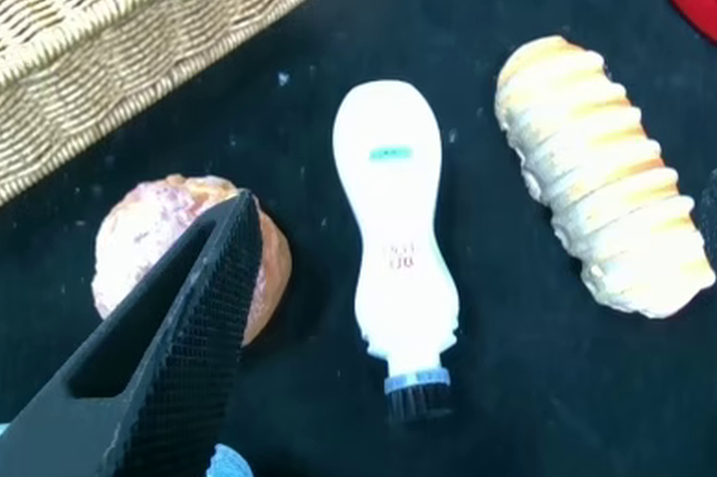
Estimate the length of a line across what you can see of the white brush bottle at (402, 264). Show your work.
Real span: about 14.7 cm
Endpoints: (378, 81), (423, 416)
Apparent span = sqrt((423 - 378)^2 + (416 - 81)^2) = 338 px
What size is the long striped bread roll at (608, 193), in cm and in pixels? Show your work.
Real span: about 14.5 cm
Endpoints: (521, 47), (679, 310)
Apparent span = sqrt((679 - 521)^2 + (310 - 47)^2) = 307 px
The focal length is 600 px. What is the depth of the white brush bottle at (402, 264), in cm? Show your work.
Depth = focal length * real span / apparent span = 600 * 14.7 / 338 = 26.1 cm
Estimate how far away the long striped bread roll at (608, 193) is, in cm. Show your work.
Depth = focal length * real span / apparent span = 600 * 14.5 / 307 = 28.3 cm
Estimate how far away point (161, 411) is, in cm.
7.8
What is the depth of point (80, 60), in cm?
24.0
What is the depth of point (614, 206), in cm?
26.2
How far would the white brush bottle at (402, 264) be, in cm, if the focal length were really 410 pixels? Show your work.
Depth = focal length * real span / apparent span = 410 * 14.7 / 338 = 17.8 cm
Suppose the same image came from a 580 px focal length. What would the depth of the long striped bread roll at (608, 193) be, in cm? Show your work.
Depth = focal length * real span / apparent span = 580 * 14.5 / 307 = 27.4 cm
